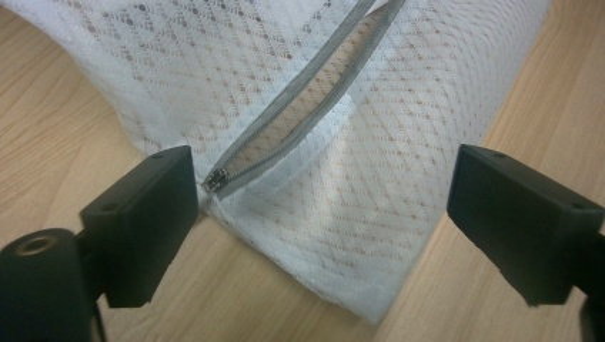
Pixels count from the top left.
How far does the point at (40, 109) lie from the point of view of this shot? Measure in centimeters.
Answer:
about 13.8 cm
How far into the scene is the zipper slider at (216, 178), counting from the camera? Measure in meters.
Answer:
about 0.130 m
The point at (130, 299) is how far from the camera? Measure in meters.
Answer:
about 0.066 m
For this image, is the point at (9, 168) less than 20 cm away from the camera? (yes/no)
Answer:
yes
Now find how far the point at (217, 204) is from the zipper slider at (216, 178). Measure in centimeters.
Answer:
about 1.1 cm
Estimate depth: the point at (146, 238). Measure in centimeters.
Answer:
about 6.8 cm
